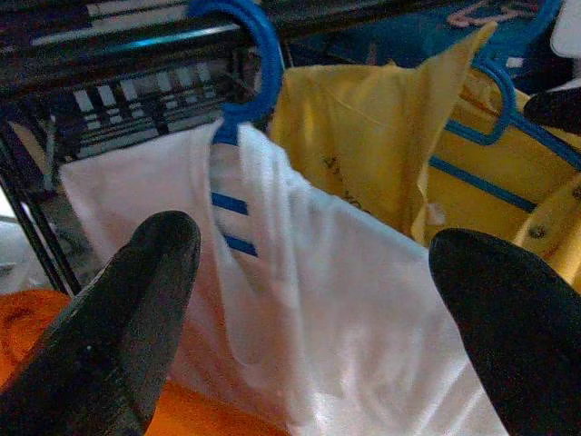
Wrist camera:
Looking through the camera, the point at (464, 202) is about 35 cm away.
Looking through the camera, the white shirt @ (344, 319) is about 24 cm away.
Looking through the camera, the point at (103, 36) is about 13 cm away.
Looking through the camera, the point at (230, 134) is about 22 cm away.
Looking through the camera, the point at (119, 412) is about 6 cm away.
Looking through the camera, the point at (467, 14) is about 60 cm away.
